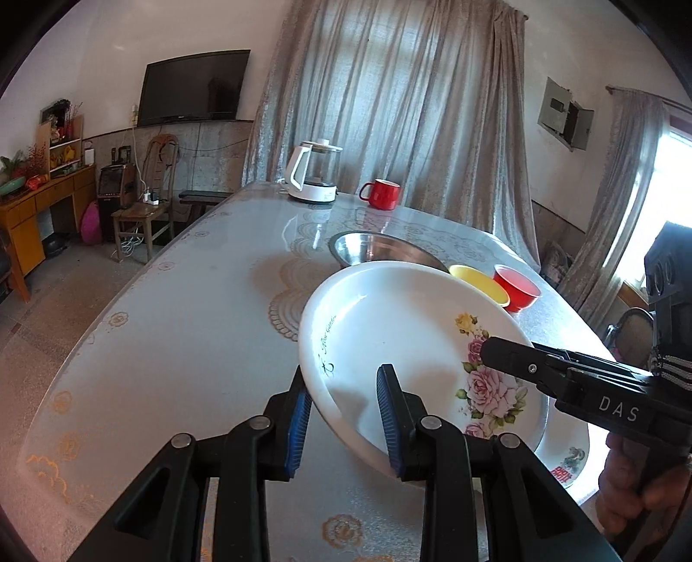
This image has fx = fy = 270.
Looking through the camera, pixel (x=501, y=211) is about 170 cm away.
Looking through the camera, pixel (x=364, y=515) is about 14 cm away.
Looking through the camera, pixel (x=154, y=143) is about 148 cm away.
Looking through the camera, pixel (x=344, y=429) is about 9 cm away.
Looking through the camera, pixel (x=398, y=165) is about 175 cm away.
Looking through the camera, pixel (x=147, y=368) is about 19 cm away.
